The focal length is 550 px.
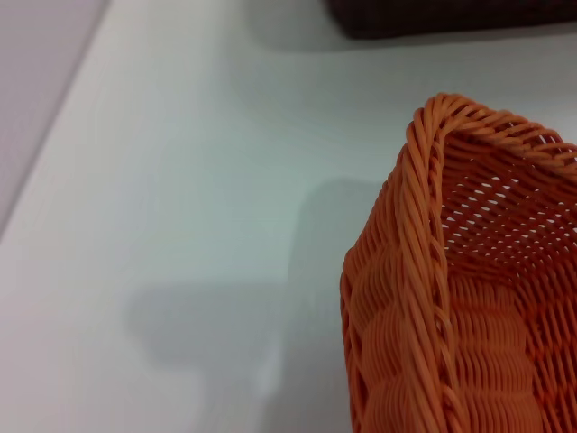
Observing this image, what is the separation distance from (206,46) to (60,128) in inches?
5.54

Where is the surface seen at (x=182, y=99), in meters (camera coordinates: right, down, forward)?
(-0.083, -0.099, 0.457)

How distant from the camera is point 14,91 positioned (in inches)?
16.55

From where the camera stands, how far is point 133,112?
461 mm

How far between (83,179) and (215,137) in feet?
0.369

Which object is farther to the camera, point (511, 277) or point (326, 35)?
point (326, 35)

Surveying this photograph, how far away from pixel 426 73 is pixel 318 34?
0.314 ft

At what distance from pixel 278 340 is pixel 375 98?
0.203m

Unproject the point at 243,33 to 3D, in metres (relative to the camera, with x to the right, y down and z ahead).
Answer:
(-0.033, -0.159, 0.474)

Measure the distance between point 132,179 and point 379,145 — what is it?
0.197 m

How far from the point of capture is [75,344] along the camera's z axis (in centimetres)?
41.0

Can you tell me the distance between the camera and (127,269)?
1.375 ft

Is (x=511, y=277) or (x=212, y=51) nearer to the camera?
(x=511, y=277)

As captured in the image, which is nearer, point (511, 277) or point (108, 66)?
point (511, 277)

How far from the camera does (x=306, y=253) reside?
398 millimetres

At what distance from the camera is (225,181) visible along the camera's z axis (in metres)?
0.427

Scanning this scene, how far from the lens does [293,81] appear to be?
45.2cm

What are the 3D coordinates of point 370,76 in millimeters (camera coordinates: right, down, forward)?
(71, -115, 444)

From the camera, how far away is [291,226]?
1.332 feet

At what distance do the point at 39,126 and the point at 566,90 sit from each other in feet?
1.353

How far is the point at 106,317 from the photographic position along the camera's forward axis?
0.411 m
